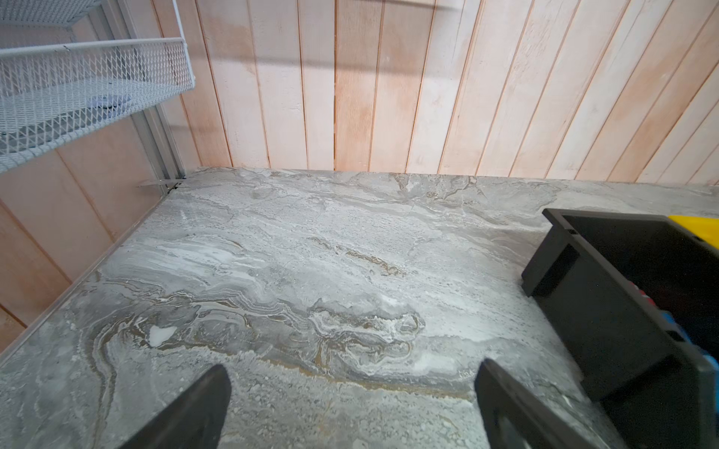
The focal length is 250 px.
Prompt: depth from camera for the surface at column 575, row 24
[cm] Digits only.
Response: 37.6

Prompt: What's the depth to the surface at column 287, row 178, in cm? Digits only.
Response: 42.8

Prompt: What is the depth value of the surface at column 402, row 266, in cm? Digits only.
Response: 28.6

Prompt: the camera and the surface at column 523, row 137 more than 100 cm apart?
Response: No.

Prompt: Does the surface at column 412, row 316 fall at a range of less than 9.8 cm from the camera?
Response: No.

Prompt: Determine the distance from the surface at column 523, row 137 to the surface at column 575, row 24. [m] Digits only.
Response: 0.155

